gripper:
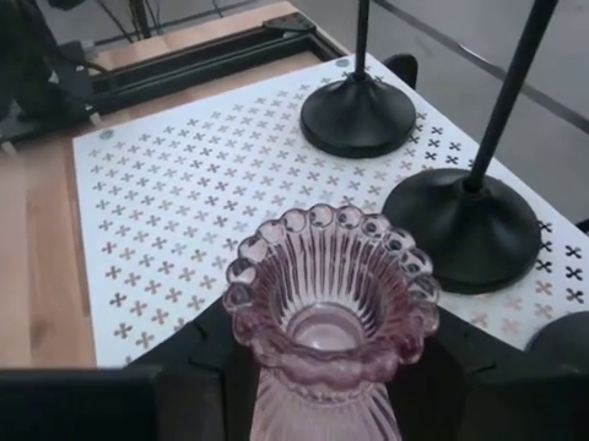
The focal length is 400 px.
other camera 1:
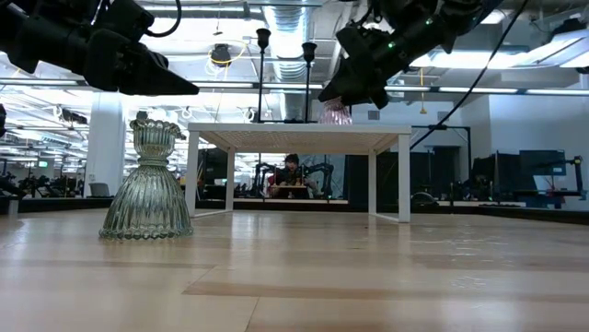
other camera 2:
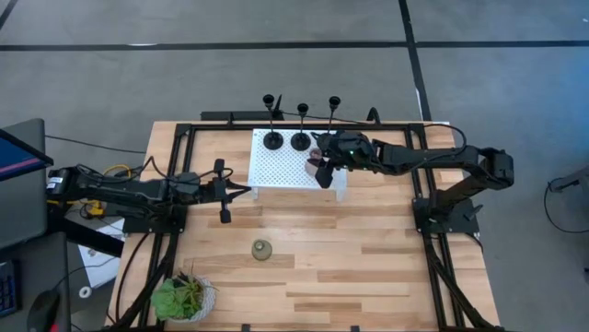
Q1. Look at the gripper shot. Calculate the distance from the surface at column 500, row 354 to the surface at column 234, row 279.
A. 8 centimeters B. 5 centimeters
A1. B. 5 centimeters

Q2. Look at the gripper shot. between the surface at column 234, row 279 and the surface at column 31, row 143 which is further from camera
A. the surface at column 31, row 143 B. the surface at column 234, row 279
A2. A. the surface at column 31, row 143

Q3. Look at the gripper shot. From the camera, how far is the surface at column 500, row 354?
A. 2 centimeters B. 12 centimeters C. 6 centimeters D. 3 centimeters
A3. C. 6 centimeters

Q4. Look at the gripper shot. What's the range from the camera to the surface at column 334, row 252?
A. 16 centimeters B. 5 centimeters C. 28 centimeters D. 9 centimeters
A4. D. 9 centimeters

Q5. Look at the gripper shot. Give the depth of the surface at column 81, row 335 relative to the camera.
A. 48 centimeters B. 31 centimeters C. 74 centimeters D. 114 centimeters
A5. B. 31 centimeters

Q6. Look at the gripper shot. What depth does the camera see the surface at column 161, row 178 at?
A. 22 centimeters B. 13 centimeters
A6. A. 22 centimeters

